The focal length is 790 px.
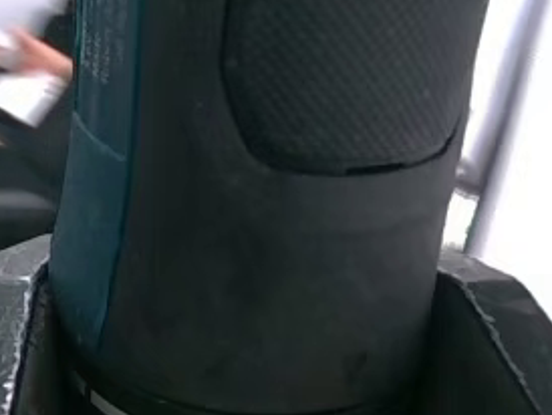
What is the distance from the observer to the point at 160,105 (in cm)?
6.2

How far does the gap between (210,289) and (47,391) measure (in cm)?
2.0

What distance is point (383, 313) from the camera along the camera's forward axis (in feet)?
0.240

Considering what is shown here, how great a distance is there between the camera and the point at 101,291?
0.233ft

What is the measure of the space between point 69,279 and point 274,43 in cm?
3.2

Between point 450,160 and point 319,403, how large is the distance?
0.025 metres

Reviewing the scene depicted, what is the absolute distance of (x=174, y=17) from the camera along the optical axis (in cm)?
6.0

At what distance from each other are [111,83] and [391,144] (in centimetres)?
2.4

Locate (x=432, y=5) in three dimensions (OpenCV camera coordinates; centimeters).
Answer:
(1.2, -1.6, 6.3)

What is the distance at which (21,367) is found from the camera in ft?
0.214

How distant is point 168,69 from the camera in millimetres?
61

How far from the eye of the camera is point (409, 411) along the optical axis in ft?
0.285

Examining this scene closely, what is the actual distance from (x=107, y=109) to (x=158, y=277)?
0.049 feet

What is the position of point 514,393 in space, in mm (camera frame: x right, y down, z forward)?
(19, 15, 68)

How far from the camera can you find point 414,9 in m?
0.062

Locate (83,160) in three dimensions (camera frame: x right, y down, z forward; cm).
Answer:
(-1.8, -0.4, 7.0)

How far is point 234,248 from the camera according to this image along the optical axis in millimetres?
65
